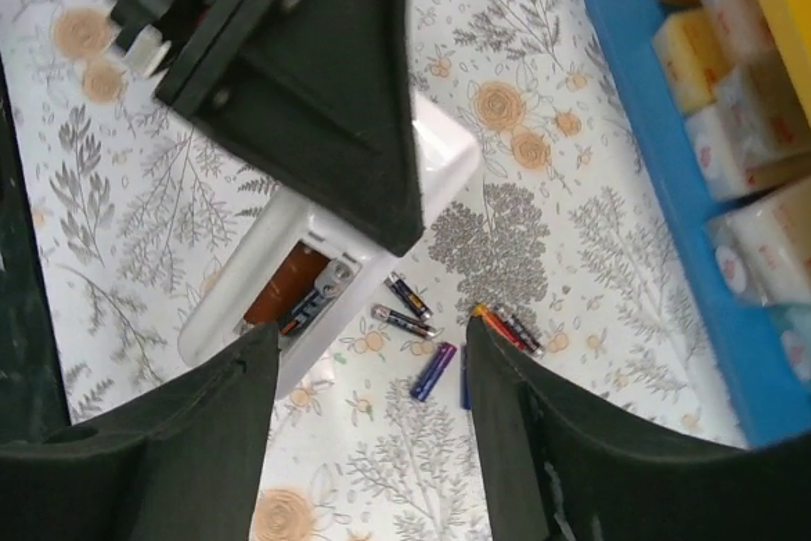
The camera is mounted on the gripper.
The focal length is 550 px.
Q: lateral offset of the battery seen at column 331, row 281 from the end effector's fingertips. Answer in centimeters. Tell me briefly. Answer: Best guess: 1.4 cm left.
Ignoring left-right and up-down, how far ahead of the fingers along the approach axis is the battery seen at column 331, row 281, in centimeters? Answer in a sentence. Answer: I'd say 3.2 cm.
